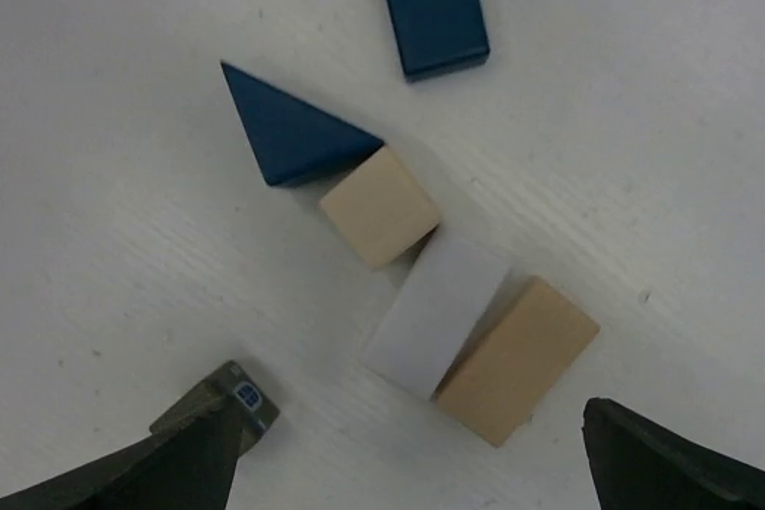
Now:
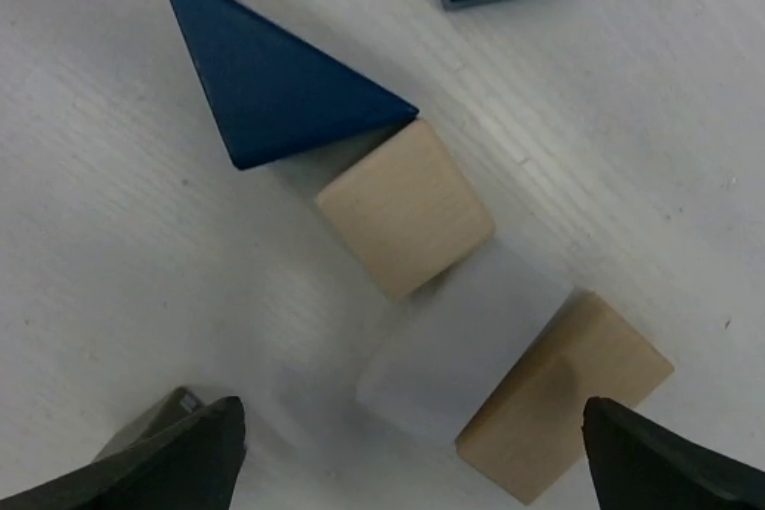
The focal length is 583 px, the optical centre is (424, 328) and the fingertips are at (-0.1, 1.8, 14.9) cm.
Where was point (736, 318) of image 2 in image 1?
[653, 292]
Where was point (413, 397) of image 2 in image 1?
[400, 358]
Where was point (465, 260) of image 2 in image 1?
[427, 245]
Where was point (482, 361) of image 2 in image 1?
[452, 331]
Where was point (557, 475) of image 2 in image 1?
[519, 420]
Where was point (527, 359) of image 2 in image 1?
[483, 324]
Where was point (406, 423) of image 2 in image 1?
[396, 379]
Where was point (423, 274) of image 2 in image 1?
[393, 248]
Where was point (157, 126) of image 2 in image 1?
[218, 173]
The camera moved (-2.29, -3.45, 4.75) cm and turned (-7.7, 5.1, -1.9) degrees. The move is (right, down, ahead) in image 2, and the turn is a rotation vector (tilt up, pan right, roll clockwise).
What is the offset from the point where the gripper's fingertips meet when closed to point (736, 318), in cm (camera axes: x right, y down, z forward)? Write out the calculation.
Match in image 1: (653, 292)
Lens distortion: small
With the camera's turn undone = (653, 292) rotated by (7.7, -5.1, 1.9) degrees = (600, 221)
Shift in x = 600 - 736 = -136 px
Pixels from centre = 600 - 424 = 176 px
Depth = (focal length * move right - pixels from centre * move ahead) / shift = (583 * (-2.29) - 176 * 4.75) / (-136) = (-1335.07 - 836) / (-136) = -2171.07 / (-136) = 16.0 cm
Right of the camera = (x - centre x) * depth / focal length = (736 - 424) * 16.0 / 583 = 8.6 cm
Down from the camera = (y - centre y) * depth / focal length = (318 - 328) * 16.0 / 583 = -0.3 cm
Offset = (right, down, depth) - fingertips = (8.6, -0.3, 16.0) - (-0.1, 1.8, 14.9) = (8.7, -2.1, 1.1) cm
Between the fingers? no
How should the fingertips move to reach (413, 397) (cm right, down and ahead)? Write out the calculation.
Match in image 1: (400, 358)
Lens distortion: small
With the camera's turn undone = (400, 358) rotated by (7.7, -5.1, 1.9) degrees = (348, 278)
Shift in y = 278 - 397 = -119 px
Pixels from centre = 278 - 328 = -50 px
Depth = (focal length * move down - pixels from centre * move ahead) / shift = (583 * (-3.45) - (-50) * 4.75) / (-119) = (-2011.35 - (-237.5)) / (-119) = -1773.85 / (-119) = 14.9 cm
Right of the camera = (x - centre x) * depth / focal length = (413 - 424) * 14.9 / 583 = -0.3 cm
Down from the camera = (y - centre y) * depth / focal length = (397 - 328) * 14.9 / 583 = 1.8 cm
Offset = (right, down, depth) - fingertips = (-0.3, 1.8, 14.9) - (-0.1, 1.8, 14.9) = (-0.2, 0.0, 0.0) cm
Between the fingers? yes
